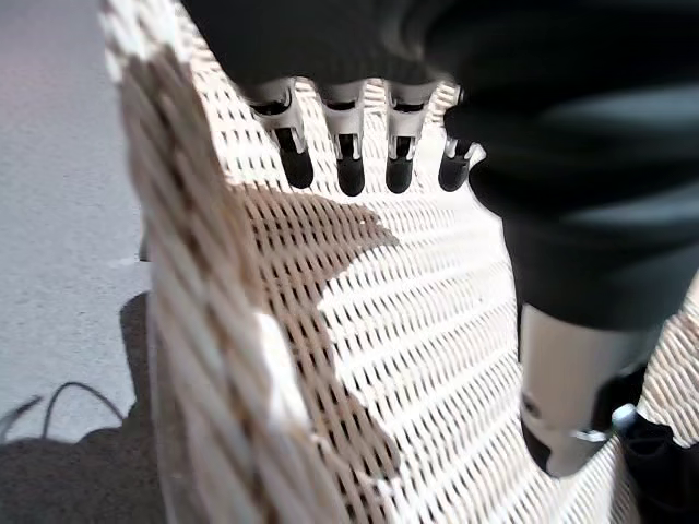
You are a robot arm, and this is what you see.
measured depth of the spot at pixel (x=511, y=415) (inches) = 8
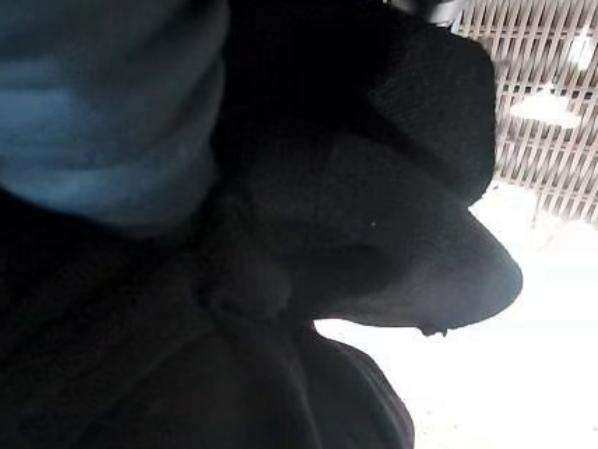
measured depth of the spot at pixel (x=358, y=231) (inches) = 3
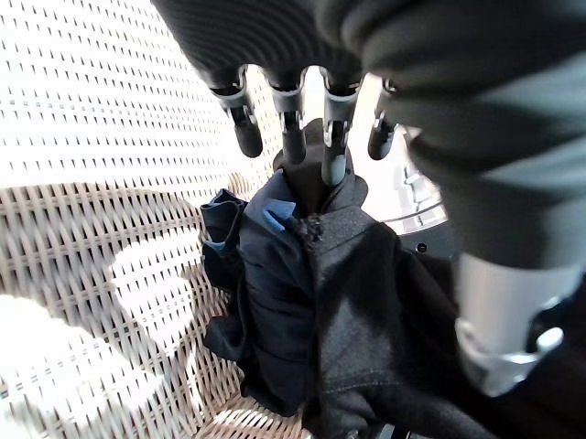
measured depth of the spot at pixel (x=522, y=294) (inches) = 3
